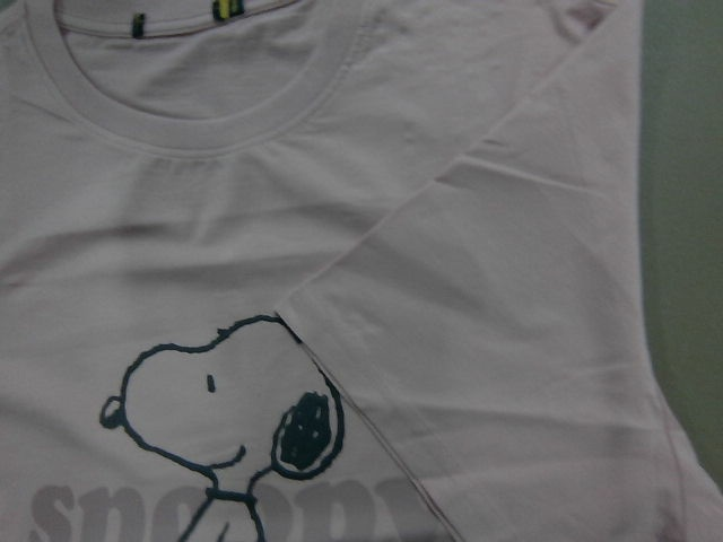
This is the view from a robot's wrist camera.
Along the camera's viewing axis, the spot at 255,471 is 0.249m out.
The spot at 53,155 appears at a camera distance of 0.282m.
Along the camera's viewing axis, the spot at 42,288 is 0.275m out.
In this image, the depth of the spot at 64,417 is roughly 0.265m.
